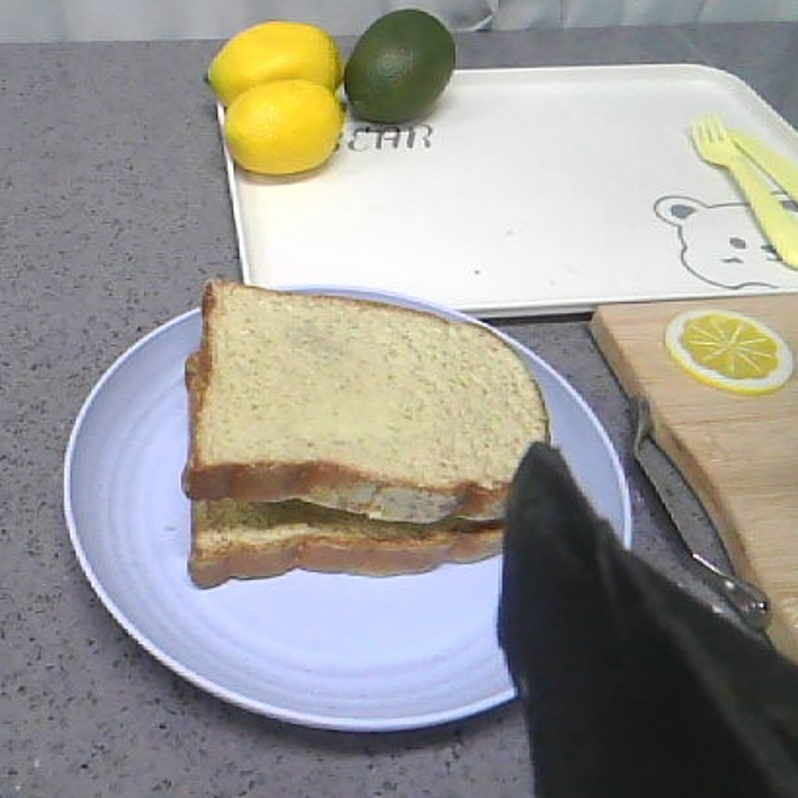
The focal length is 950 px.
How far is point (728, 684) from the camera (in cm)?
7.5
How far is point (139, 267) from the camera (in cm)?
53.0
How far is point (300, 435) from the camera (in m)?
0.353
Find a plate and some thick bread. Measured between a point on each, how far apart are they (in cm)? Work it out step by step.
Plate: at (302, 647), depth ≈ 35.4 cm
Thick bread: at (374, 409), depth ≈ 37.0 cm
Difference in the image plane ≈ 9.1 cm
Depth difference = 37.0 - 35.4 = 1.6 cm
Straight-line distance = √(difference in the image plane² + depth difference²) = √(9.1² + 1.6²) = 9.2 cm
